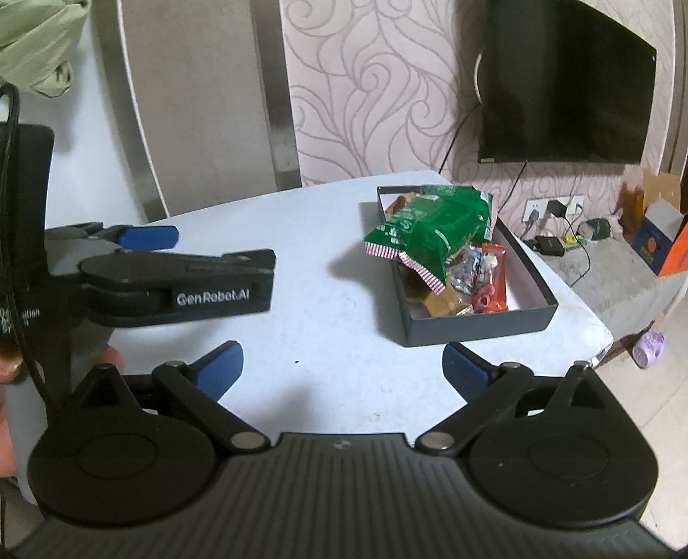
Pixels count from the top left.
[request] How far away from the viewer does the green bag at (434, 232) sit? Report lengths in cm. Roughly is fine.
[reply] Approx. 32 centimeters.
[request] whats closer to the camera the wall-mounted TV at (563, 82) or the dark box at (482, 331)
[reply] The dark box.
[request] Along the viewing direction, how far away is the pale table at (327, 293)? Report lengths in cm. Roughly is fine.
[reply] Approx. 40 centimeters.
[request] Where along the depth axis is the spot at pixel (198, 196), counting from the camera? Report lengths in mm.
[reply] Approx. 682 millimeters.
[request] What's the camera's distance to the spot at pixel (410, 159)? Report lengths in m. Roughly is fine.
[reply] Approx. 0.80 meters.
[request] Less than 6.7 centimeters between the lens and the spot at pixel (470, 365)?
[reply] No.
